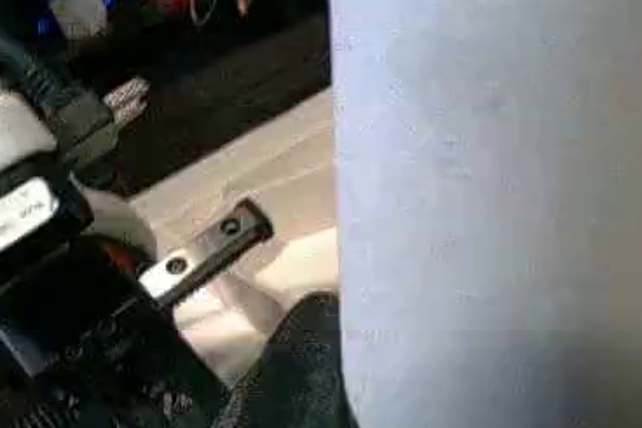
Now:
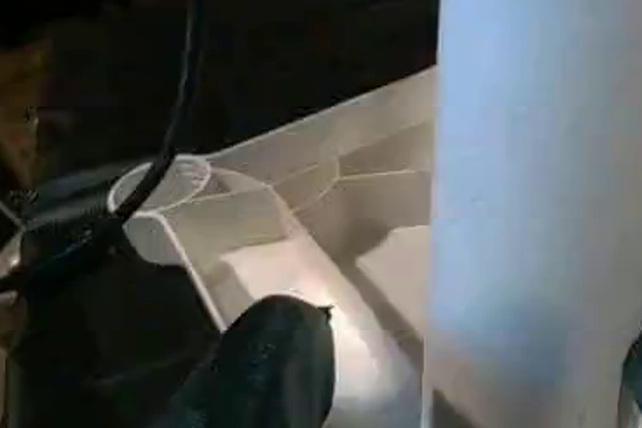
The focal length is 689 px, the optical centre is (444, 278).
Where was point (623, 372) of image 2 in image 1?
on the gripper
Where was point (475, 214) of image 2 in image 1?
moved
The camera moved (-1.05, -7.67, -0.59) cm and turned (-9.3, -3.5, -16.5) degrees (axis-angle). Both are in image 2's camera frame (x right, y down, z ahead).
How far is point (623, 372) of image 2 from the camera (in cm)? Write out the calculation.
Match in image 1: it moves with the camera, so can't triangulate
Depth by eye ≈ 10.2 cm
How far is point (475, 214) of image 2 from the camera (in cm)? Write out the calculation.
Match in image 1: it moved, so can't triangulate
Depth by eye ≈ 9.1 cm
